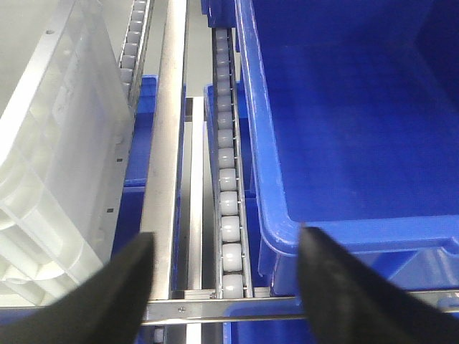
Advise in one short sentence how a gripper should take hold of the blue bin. Grip it firmly by its raised rim and keep it level while lifting.
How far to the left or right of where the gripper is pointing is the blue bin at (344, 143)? Just about 162 millimetres to the right.
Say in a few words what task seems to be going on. Handling bins on a roller rack
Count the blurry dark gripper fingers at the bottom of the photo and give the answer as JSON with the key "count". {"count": 2}
